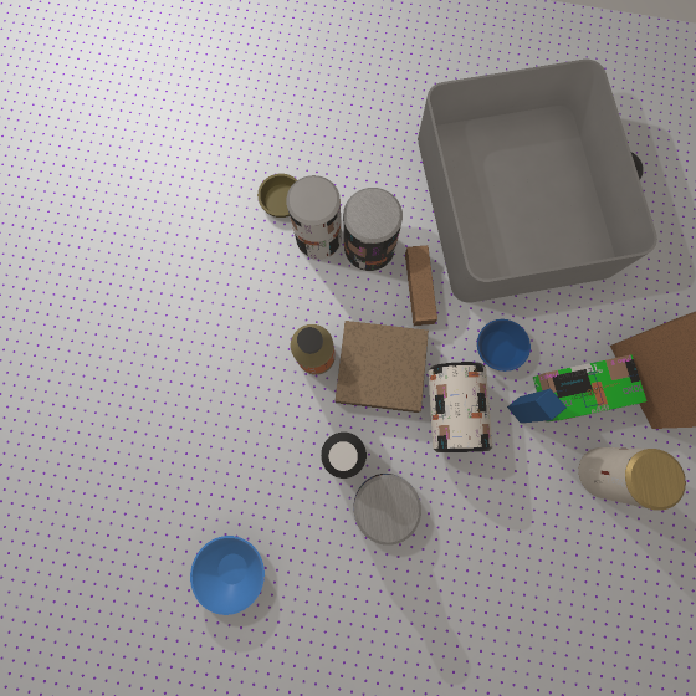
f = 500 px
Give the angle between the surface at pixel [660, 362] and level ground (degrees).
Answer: 90°
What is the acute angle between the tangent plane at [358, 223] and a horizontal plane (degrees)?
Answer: 1°
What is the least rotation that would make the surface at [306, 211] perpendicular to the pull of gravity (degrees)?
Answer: 1°
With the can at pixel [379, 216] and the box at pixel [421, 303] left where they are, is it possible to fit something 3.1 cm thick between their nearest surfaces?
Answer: No
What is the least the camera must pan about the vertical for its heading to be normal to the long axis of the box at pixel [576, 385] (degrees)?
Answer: 12°
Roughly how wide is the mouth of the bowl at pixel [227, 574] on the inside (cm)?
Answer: 8.6 cm
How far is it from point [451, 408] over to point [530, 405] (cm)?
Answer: 9.3 cm
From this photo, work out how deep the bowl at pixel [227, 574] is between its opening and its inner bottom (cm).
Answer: 2.8 cm
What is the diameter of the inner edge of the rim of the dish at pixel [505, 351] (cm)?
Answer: 6.8 cm
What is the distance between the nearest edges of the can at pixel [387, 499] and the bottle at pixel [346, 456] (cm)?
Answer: 1.9 cm
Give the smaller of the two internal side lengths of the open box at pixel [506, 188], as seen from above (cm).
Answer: 23.8 cm
